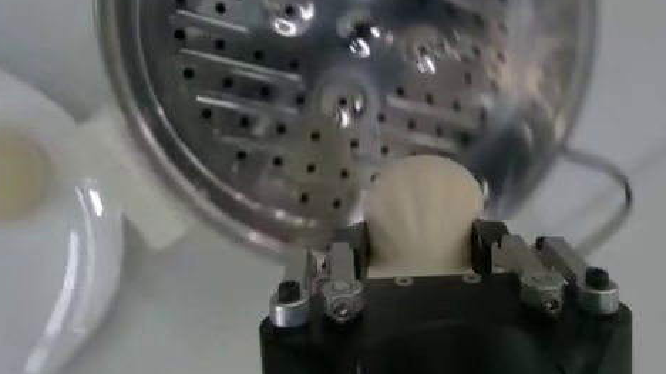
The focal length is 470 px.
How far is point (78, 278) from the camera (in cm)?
42.7
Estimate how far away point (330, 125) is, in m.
0.333
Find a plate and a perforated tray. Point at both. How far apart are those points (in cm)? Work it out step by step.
Plate: at (73, 283), depth ≈ 42.7 cm
Perforated tray: at (345, 41), depth ≈ 32.7 cm
Gap in the image plane ≈ 33.2 cm
Depth gap = 42.7 - 32.7 = 10.0 cm
Total distance = √(gap in the image plane² + depth gap²) = √(33.2² + 10.0²) = 34.7 cm
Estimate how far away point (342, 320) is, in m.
0.143
